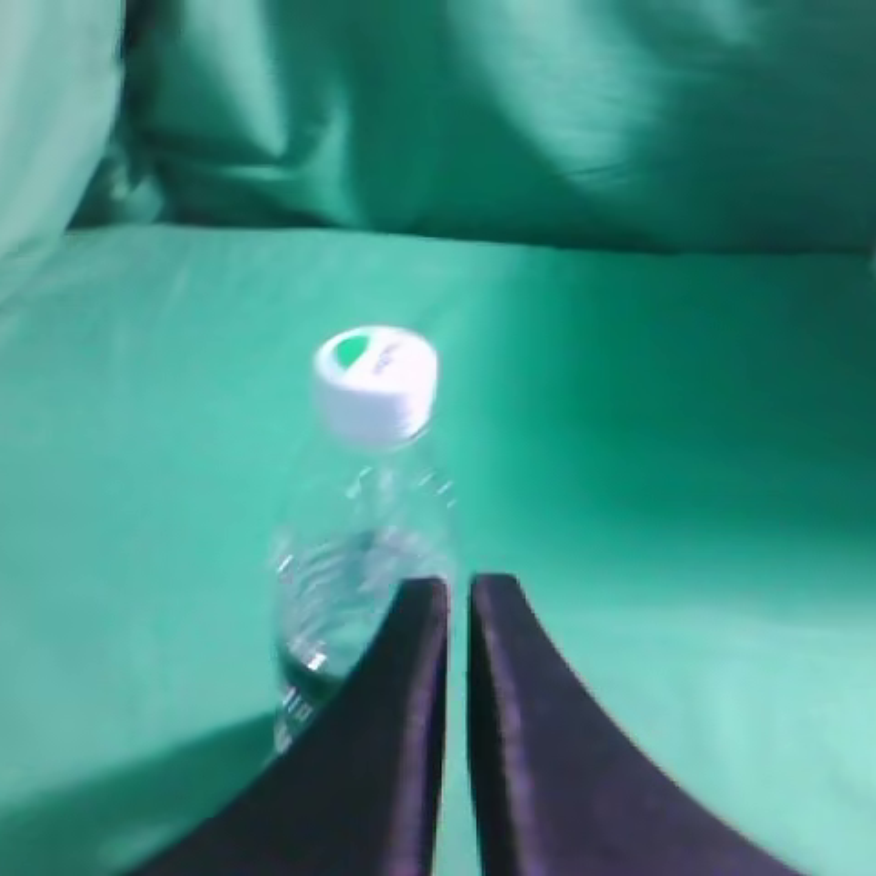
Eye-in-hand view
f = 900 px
In the direction the gripper is pointing, how far off is the white cap?
(a) 1.9 cm (b) 3.3 cm (c) 5.8 cm (d) 10.2 cm
(d)

Relative to my gripper, is the white cap on the left or the right?
(a) right (b) left
(b)

